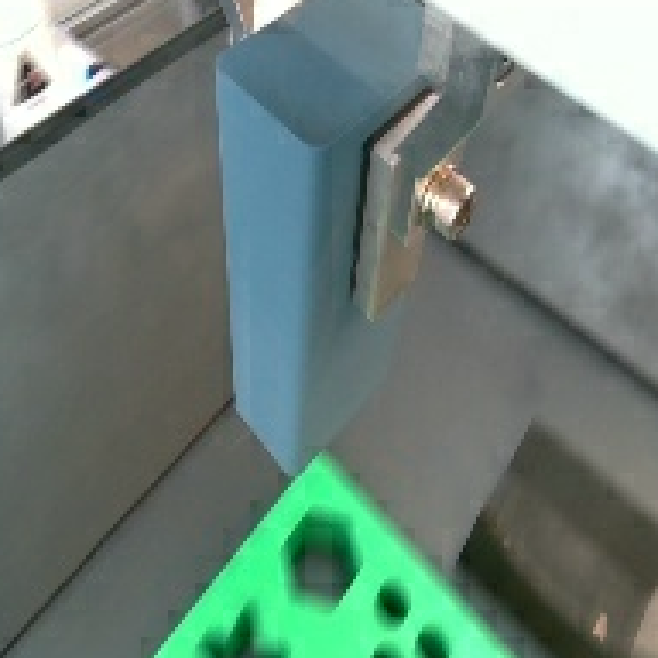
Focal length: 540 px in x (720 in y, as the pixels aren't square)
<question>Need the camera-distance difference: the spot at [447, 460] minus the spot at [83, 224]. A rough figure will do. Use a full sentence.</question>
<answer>The spot at [447, 460] is farther from the camera than the spot at [83, 224] by 63 mm.</answer>
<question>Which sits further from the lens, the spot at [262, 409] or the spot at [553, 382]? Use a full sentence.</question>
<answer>Comparing the spot at [262, 409] and the spot at [553, 382], the more distant object is the spot at [553, 382].</answer>
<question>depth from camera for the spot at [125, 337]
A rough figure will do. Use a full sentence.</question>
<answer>The depth of the spot at [125, 337] is 416 mm.</answer>
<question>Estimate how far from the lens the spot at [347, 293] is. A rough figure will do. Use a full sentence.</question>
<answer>Measured from the camera, the spot at [347, 293] is 156 mm away.</answer>
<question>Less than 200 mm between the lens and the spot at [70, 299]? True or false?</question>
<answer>False.</answer>
